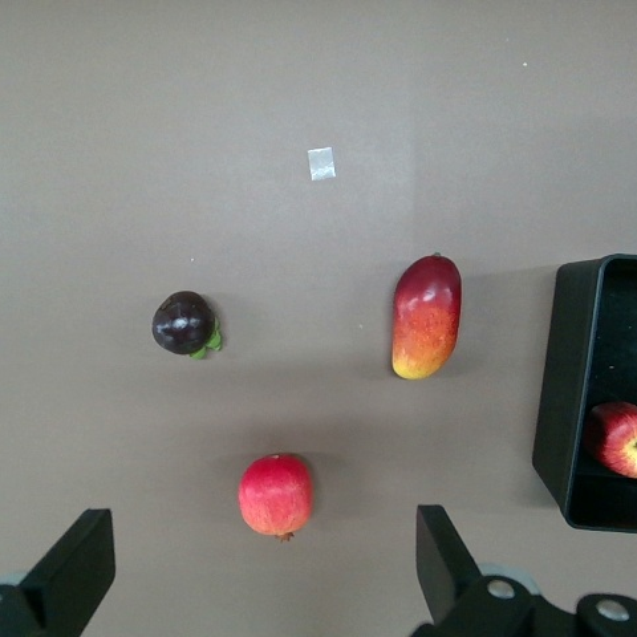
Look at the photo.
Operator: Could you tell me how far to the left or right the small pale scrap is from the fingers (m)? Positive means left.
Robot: -0.030
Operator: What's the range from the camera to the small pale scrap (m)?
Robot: 0.507
